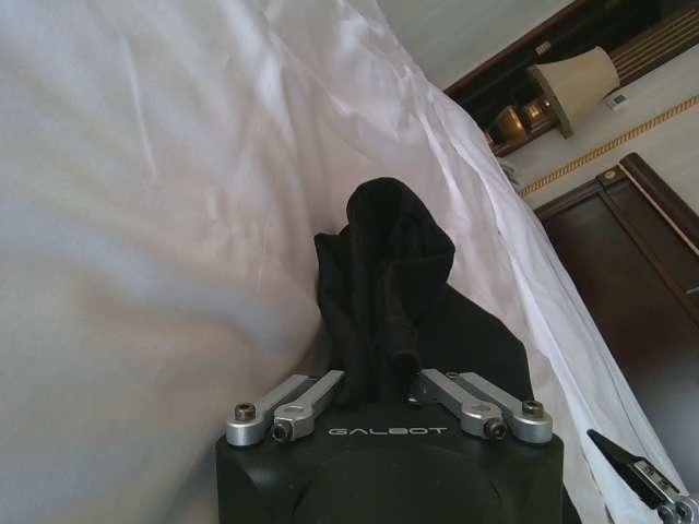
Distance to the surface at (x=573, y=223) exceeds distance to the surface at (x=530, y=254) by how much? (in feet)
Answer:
3.8 feet.
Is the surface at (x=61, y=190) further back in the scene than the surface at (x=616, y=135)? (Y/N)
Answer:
N.
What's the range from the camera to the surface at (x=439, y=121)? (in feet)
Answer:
3.7 feet.
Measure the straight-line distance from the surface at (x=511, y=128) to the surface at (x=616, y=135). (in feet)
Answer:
1.7 feet.
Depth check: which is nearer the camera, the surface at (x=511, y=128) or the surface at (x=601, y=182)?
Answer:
The surface at (x=601, y=182).
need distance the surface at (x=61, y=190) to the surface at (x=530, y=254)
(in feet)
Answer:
2.8 feet.
